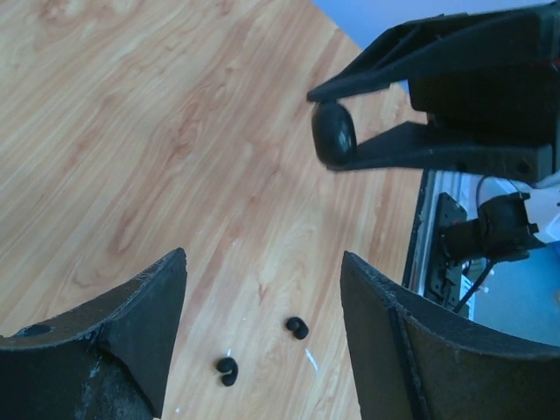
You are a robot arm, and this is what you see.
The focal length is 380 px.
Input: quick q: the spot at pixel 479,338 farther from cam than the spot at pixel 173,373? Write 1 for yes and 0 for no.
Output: 0
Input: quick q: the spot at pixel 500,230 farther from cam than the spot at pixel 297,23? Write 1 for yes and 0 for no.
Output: 0
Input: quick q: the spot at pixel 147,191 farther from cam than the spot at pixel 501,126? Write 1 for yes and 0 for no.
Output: 1
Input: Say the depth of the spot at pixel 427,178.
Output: roughly 69.9 cm
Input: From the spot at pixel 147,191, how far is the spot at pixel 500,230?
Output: roughly 47.1 cm
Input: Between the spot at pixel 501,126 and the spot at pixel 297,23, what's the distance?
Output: roughly 48.4 cm
